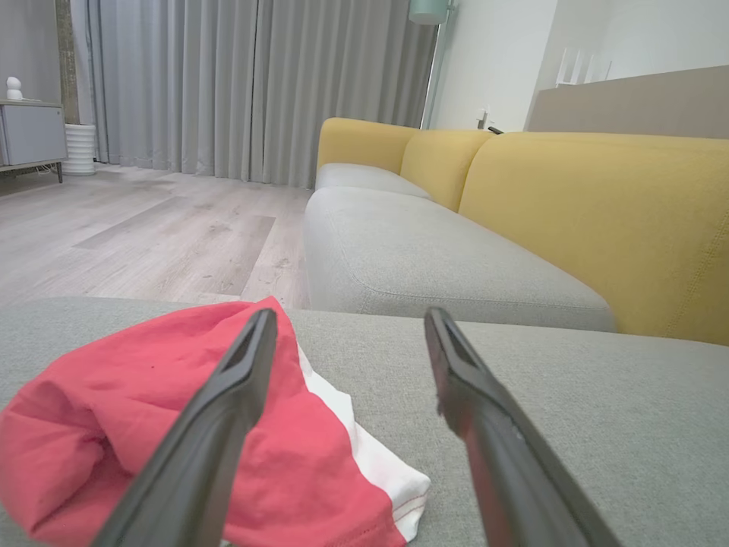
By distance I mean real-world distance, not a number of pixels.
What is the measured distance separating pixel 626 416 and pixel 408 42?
366.4 centimetres

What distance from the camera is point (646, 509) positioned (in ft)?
0.73

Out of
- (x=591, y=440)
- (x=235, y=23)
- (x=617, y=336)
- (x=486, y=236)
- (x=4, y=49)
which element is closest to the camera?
(x=591, y=440)

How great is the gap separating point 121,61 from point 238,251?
8.694ft

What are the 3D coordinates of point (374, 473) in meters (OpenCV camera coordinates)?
(0.006, 0.116, 0.209)

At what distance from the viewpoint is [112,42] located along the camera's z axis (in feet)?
9.79

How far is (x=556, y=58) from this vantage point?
1.73 m

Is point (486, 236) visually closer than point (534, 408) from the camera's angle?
No

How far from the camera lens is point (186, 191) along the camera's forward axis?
2.68m

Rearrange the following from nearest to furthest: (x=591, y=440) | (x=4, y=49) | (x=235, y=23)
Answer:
(x=591, y=440) → (x=4, y=49) → (x=235, y=23)

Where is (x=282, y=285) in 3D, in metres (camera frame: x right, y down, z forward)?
(-0.308, 0.046, 1.393)

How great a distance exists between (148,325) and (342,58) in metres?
3.55

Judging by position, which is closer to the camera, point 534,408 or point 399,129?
point 534,408

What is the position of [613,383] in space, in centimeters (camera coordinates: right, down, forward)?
(24.4, 10.7, 36.2)

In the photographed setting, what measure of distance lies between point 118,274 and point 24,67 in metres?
2.23

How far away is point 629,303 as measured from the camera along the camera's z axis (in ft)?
2.52

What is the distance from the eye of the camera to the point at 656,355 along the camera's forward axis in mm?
452

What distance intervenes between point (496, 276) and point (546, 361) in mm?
357

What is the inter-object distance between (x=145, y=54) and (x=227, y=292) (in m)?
2.96

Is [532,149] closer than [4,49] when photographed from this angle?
Yes

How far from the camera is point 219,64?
316.3 centimetres

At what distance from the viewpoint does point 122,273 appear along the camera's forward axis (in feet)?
4.17

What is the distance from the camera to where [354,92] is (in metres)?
3.38
